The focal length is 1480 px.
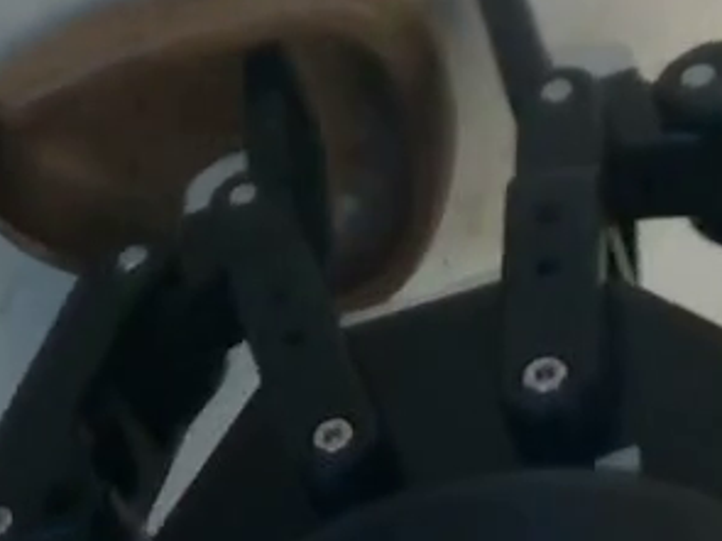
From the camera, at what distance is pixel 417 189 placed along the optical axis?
0.29 m

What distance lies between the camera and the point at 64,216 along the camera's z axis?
28.8 cm

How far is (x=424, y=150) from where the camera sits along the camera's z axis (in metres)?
0.28

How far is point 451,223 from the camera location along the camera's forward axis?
0.31 metres

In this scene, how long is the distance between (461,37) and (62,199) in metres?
0.08

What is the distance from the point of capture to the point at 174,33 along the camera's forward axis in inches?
10.32

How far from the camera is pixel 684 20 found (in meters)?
0.28

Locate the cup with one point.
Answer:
[155, 118]

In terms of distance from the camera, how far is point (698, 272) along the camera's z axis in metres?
0.32

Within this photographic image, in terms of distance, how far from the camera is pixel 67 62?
0.872 ft

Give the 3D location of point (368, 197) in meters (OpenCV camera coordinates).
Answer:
(0.001, -0.014, 0.292)

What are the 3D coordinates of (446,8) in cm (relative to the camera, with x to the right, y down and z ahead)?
(1.6, -4.8, 27.9)

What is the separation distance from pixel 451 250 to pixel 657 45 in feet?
0.20
